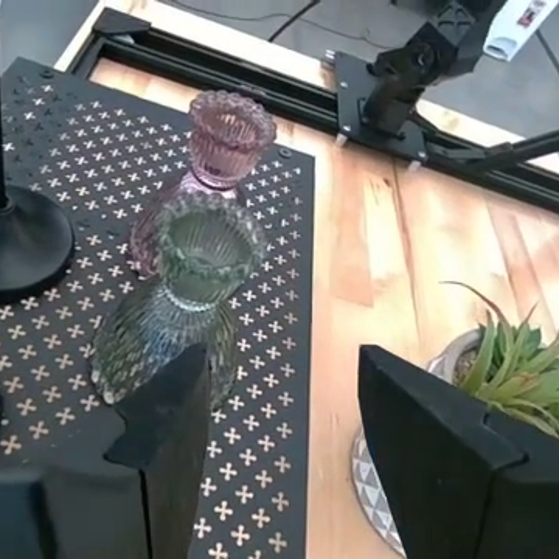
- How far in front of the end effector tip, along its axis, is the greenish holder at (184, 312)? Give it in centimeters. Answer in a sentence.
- Measured along the approach axis, the fingertips are short of the greenish holder at (184, 312) by 7.7 cm.
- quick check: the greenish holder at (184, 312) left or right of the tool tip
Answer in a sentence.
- With respect to the fingers, the greenish holder at (184, 312) is located on the left.
